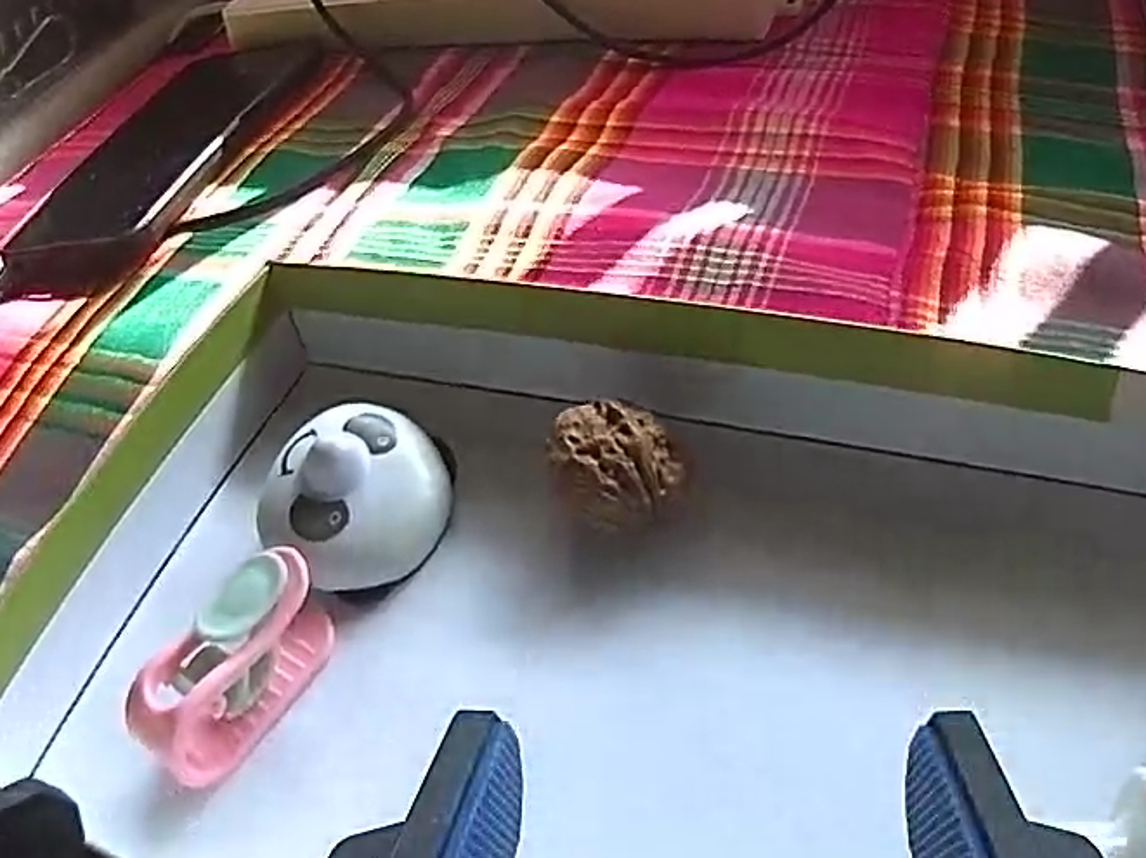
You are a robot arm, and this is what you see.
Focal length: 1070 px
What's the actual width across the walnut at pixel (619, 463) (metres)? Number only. 0.024
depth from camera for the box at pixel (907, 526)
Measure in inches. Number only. 8.6
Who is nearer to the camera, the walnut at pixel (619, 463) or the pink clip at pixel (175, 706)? pink clip
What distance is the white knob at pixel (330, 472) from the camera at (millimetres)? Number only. 214
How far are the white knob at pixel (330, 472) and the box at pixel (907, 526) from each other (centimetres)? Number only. 12.1
